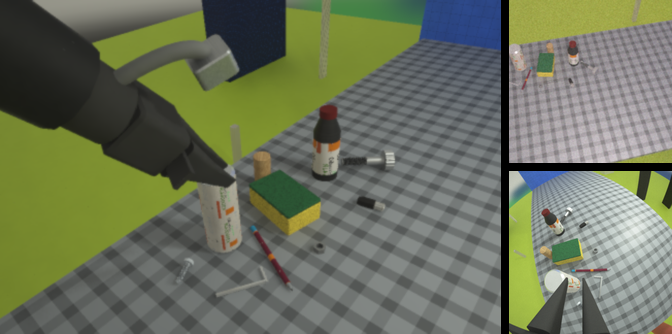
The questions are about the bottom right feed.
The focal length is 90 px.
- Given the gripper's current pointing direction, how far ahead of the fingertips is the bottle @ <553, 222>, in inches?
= 8.5
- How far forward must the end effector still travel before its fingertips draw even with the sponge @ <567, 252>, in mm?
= 175
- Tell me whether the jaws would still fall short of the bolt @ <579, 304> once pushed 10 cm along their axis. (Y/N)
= N
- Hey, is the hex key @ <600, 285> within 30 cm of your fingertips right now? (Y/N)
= Y
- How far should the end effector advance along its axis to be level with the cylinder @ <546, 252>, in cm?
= 17.8
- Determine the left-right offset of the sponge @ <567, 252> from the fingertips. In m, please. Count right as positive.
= -0.040
